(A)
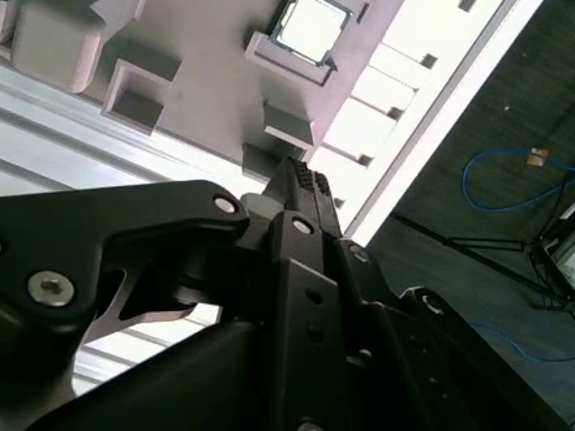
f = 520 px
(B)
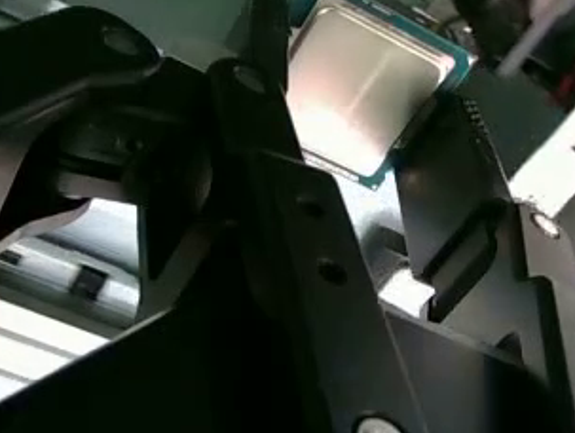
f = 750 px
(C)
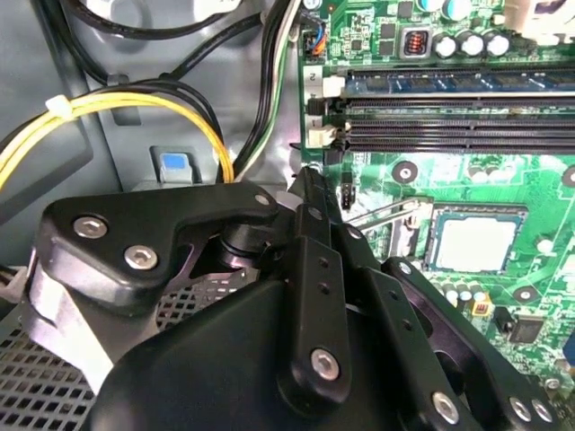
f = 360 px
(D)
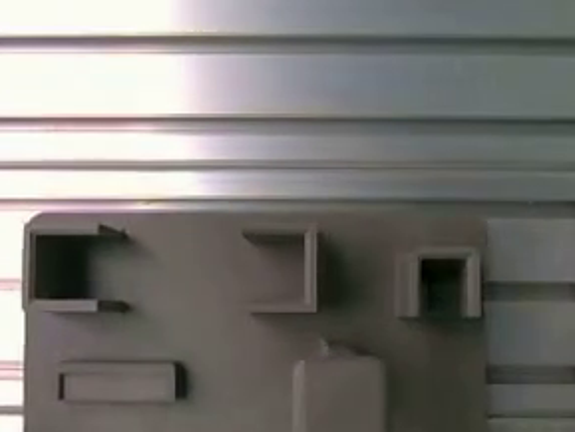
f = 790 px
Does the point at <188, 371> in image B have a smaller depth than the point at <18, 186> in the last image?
yep
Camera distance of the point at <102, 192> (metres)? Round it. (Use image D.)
0.39 metres
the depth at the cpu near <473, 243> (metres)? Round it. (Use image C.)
0.18 metres
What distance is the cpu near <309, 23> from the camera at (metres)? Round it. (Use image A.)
0.31 metres
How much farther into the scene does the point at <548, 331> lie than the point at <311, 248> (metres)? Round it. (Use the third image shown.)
0.12 metres
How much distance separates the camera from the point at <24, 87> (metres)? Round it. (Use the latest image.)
0.40 metres
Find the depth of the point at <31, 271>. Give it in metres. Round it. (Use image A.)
0.07 metres
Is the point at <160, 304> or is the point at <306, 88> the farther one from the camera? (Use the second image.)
the point at <306, 88>
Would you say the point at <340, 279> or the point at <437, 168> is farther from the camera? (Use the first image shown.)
the point at <437, 168>
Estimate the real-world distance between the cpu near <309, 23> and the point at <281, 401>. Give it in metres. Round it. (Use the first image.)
0.28 metres
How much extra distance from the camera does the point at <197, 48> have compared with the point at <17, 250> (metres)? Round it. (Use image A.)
0.25 metres
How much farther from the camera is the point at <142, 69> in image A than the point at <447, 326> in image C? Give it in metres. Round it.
0.19 metres
